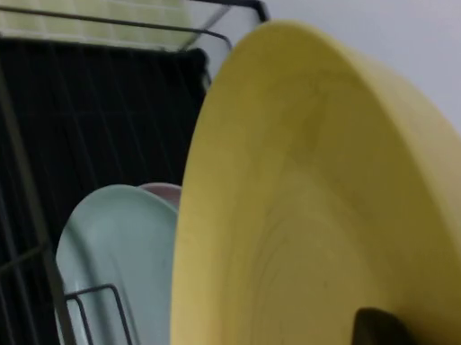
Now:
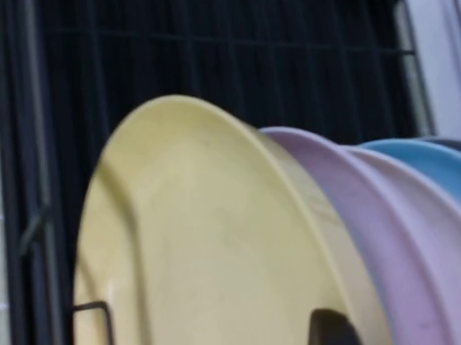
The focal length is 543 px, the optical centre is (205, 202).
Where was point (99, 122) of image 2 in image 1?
[18, 177]
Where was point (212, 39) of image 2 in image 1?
[89, 111]
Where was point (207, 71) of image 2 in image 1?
[88, 134]
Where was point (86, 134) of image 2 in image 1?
[11, 186]
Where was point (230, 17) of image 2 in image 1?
[99, 95]
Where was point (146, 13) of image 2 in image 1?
[41, 96]
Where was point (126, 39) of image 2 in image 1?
[29, 116]
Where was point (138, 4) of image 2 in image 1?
[35, 90]
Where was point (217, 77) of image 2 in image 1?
[96, 138]
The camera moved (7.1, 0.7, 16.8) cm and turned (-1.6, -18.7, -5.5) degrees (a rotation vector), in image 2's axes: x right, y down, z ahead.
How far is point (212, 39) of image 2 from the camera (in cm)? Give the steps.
In image 1: (89, 111)
Lens distortion: small
Without the rotation = (89, 111) rotated by (1.6, 18.7, 5.5) degrees = (278, 94)
Shift in x = 278 - 212 = 66 px
Pixels from centre = 278 - 205 = 73 px
Depth = (focal length · move right - pixels from centre · move ahead) / shift = (543 · 7.1 - 73 · 16.8) / 66 = (3855.3 - 1226.4) / 66 = 2628.9 / 66 = 39.8 cm
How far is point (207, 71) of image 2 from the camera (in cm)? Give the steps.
In image 1: (88, 134)
Lens distortion: small
Without the rotation = (88, 134) rotated by (1.6, 18.7, 5.5) degrees = (275, 117)
Shift in x = 275 - 207 = 68 px
Pixels from centre = 275 - 205 = 70 px
Depth = (focal length · move right - pixels from centre · move ahead) / shift = (543 · 7.1 - 70 · 16.8) / 68 = (3855.3 - 1176) / 68 = 2679.3 / 68 = 39.4 cm
